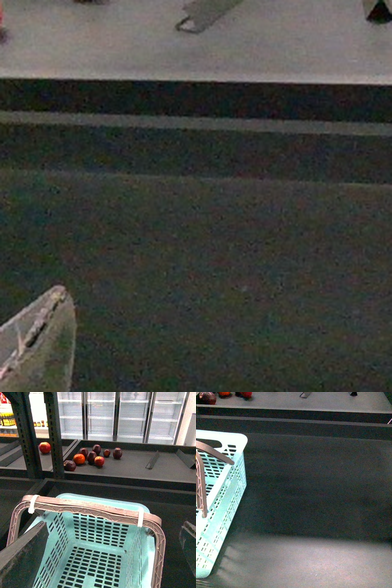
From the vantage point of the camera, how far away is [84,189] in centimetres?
83.3

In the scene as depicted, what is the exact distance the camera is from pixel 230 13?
1.249 m

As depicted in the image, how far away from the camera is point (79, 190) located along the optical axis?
83.1cm

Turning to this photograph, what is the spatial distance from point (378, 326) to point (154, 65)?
0.619 metres

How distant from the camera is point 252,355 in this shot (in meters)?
0.605

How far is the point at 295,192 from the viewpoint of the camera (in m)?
0.788

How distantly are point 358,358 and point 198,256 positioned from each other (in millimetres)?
206

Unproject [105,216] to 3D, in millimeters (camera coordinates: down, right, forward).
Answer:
(22, -99, 786)

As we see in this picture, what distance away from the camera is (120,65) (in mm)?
1096

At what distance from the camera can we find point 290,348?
23.84 inches

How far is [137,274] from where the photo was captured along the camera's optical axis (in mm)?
702

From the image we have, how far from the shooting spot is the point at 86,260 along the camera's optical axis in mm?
728

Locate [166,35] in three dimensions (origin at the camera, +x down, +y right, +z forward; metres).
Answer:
(-0.278, -0.049, 1.187)

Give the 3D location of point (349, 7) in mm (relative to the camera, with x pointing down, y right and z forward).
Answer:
(-351, 285, 1231)
